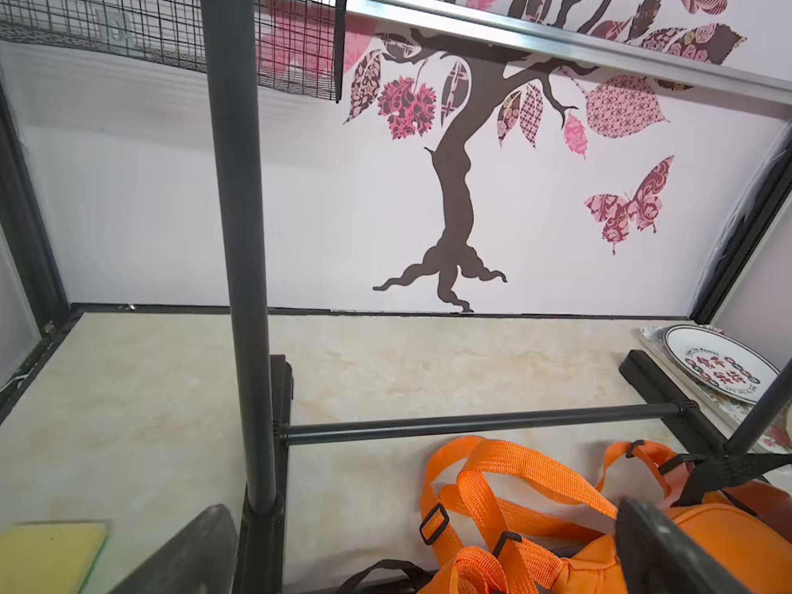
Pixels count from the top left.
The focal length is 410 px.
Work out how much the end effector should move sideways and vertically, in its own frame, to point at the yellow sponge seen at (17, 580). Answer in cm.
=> left: 29.4 / down: 21.8
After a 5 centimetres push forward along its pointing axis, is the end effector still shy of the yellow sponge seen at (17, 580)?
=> yes
